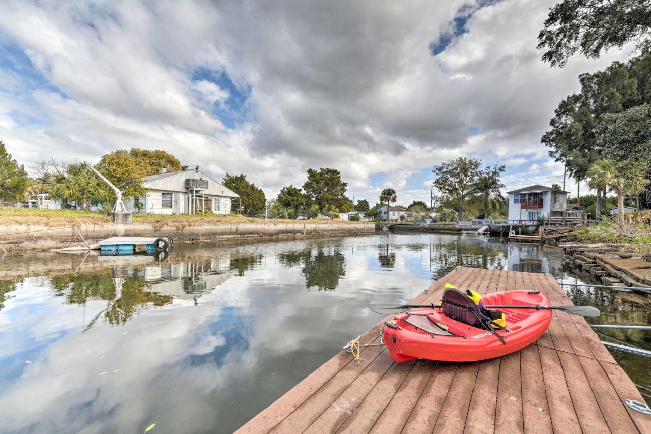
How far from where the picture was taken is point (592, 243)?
18.6 metres

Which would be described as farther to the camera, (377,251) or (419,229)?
(419,229)

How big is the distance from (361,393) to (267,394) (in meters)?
1.74

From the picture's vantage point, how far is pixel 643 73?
85.4ft

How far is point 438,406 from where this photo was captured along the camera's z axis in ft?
8.62

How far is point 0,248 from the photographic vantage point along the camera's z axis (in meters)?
15.7

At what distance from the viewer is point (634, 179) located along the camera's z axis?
17266mm

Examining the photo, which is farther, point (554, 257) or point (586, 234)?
point (586, 234)

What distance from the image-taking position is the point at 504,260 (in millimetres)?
17500

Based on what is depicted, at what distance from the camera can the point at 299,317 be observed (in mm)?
6863

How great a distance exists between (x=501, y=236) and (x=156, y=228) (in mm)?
42095

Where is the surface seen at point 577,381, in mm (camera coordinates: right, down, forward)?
(2966, 1933, 3107)

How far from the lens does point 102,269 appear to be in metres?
12.0

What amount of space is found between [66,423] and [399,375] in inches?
167

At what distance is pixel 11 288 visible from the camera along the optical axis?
8.89m

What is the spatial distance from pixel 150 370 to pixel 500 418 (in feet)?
16.5

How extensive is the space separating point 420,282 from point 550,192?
146 ft

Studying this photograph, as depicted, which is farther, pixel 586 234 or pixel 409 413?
pixel 586 234

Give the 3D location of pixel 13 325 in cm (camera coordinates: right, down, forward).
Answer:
(-724, 253, 613)

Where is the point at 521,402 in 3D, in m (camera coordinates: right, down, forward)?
(2.01, 1.90, 2.71)

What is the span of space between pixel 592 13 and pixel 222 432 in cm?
1975

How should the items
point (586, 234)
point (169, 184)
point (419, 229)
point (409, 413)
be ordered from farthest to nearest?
point (419, 229) > point (169, 184) > point (586, 234) > point (409, 413)

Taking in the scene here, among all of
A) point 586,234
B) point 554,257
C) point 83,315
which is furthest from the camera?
point 586,234
